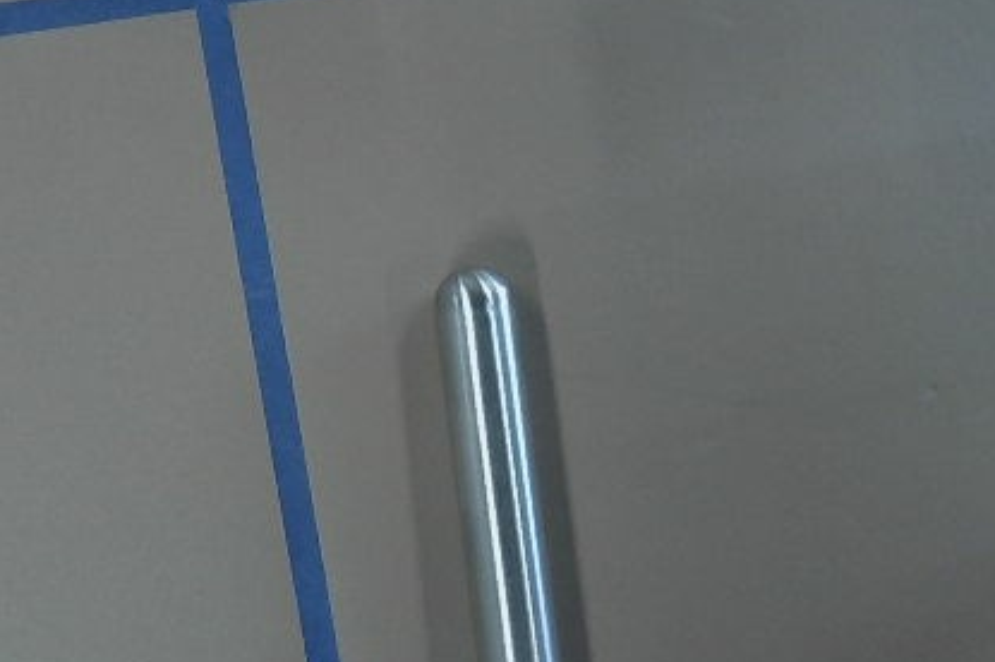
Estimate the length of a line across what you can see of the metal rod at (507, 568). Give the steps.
Real size ≈ 2.2 cm
Edge pixels: (470, 573), (544, 564)
Size in the image = √((544 − 470)² + (573 − 564)²) = 75 px
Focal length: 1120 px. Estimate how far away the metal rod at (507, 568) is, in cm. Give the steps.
Depth = focal length × real size ÷ size in the image = 1120 × 2.2 ÷ 75 = 32.9 cm
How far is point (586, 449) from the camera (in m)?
0.349
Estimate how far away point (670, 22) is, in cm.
34.9
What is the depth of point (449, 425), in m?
0.342
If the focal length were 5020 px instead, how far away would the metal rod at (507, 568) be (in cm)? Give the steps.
Depth = focal length × real size ÷ size in the image = 5020 × 2.2 ÷ 75 = 147.3 cm
